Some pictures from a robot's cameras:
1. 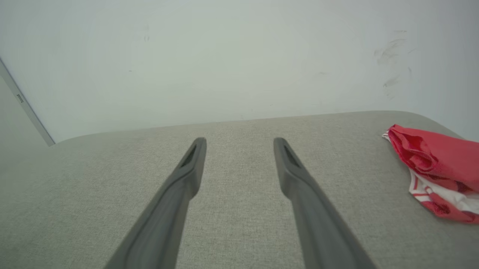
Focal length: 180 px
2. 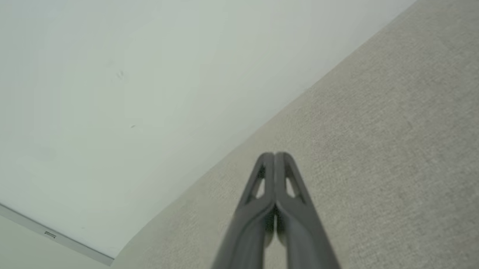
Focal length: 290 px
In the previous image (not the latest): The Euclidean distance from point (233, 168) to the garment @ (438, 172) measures 25.8 cm.
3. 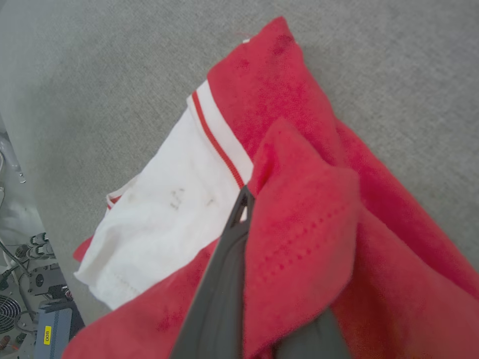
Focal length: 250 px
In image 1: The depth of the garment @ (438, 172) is 19.2 cm.
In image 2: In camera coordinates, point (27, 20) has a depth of 64.8 cm.
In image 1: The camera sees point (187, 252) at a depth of 20.0 cm.
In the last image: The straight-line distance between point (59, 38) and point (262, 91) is 26.3 cm.
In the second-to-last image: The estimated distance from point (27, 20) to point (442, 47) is 77.1 cm.
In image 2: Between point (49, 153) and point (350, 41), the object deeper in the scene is point (49, 153).
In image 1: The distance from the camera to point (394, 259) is 16.5 cm.
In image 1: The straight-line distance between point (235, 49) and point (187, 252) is 54.8 cm.
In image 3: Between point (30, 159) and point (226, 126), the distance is 23.9 cm.
